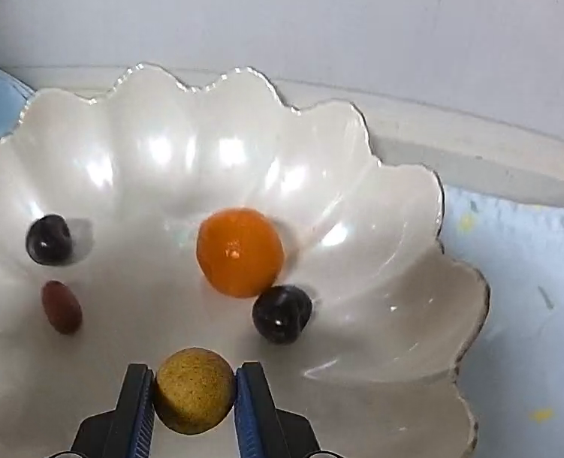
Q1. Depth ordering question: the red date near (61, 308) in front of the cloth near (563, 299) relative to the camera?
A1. Yes.

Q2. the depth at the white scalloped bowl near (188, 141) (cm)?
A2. 27.0cm.

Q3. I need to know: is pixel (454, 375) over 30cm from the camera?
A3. No.

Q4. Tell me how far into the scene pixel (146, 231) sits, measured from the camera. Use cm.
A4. 26.1cm.

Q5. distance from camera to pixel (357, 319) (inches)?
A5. 8.6in.

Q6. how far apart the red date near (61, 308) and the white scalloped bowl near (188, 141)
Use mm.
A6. 123mm.

